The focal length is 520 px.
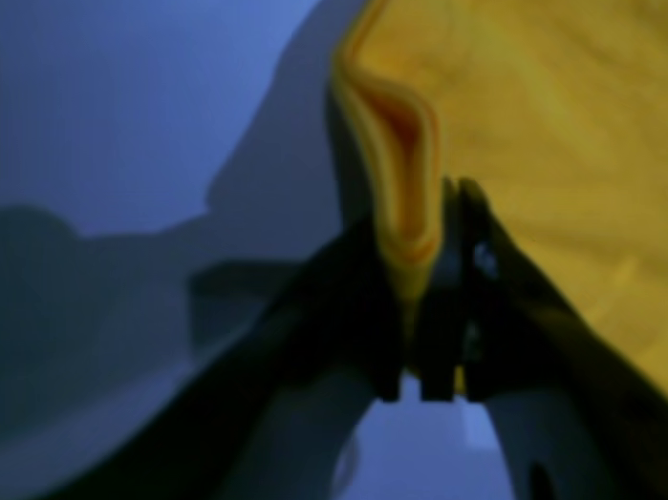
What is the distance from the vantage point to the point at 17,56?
11.5 cm

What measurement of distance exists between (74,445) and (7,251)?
4.9 cm

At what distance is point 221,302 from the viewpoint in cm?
13.1

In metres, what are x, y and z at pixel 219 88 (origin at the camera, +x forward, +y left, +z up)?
(0.118, 0.024, 0.036)

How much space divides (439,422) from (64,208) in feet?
0.349

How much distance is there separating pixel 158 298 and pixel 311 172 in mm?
46

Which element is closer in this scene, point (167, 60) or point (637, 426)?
point (637, 426)

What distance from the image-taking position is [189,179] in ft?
0.404

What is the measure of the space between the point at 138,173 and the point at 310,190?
3.7 cm

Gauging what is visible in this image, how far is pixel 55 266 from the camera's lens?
0.413ft

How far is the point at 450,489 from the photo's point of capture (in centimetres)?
15.1

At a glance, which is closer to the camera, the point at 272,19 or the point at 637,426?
the point at 637,426

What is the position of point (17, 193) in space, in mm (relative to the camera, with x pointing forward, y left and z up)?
(121, 65, 12)

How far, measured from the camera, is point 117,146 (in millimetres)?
121

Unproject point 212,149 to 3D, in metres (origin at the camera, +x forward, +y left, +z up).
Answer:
(0.122, 0.026, 0.023)

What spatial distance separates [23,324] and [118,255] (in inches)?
1.01

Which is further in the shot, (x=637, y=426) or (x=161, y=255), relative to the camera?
(x=161, y=255)

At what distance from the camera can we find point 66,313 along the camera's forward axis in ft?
0.423

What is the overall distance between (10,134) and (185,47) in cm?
4.0

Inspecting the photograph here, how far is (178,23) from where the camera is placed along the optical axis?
0.376 feet

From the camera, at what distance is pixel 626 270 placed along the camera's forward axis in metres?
0.141
